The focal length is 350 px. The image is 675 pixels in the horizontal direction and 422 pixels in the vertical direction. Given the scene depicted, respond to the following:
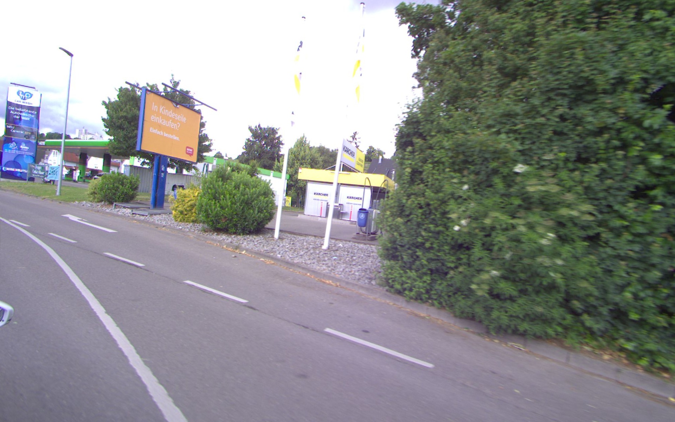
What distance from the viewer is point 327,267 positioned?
8442 mm

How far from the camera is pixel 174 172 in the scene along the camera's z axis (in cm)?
3435

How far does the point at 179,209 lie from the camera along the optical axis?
13745 millimetres

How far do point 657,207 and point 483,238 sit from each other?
191cm

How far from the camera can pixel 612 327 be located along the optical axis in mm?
4453

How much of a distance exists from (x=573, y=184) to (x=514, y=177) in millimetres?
678

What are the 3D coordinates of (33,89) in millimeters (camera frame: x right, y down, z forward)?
(-24606, -10155, 27964)

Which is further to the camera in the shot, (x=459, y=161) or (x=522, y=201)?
(x=459, y=161)

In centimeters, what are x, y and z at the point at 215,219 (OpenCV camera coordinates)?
(-412, -3, 1155)

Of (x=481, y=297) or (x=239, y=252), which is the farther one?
(x=239, y=252)

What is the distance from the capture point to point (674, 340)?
4150mm

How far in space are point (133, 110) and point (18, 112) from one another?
13783 millimetres

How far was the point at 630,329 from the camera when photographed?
14.4 ft

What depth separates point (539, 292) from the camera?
182 inches

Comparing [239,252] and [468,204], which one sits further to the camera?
[239,252]

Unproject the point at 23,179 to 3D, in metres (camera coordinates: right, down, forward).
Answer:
(-25.88, -3.26, 28.41)

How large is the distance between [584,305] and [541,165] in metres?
1.80

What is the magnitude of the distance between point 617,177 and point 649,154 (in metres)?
0.39

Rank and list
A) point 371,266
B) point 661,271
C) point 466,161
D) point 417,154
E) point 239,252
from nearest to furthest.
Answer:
point 661,271 → point 466,161 → point 417,154 → point 371,266 → point 239,252

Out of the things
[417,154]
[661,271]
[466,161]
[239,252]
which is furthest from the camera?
[239,252]

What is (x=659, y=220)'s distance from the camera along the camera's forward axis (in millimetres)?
4063

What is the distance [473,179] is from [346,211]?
1976cm

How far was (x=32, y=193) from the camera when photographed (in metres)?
21.0
